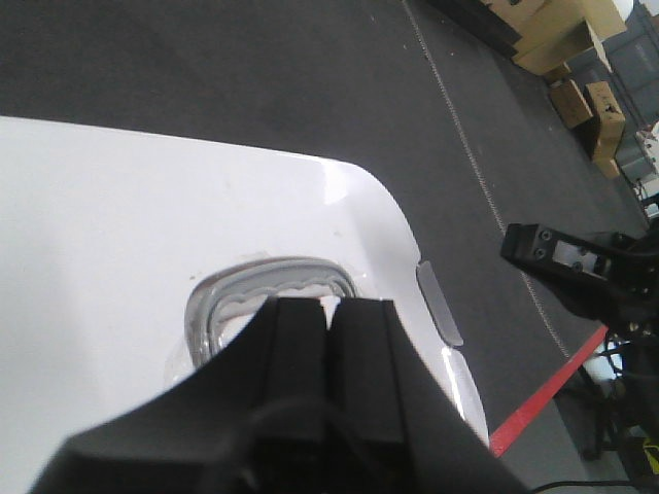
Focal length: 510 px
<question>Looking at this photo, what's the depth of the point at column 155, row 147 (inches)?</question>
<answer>10.5</answer>
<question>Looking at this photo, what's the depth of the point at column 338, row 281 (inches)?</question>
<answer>11.7</answer>
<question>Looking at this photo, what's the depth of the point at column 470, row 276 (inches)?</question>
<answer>32.1</answer>
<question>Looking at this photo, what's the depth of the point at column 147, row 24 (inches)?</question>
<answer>20.6</answer>
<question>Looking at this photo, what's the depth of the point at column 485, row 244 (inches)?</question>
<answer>36.7</answer>
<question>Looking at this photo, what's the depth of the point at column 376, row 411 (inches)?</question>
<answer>2.9</answer>
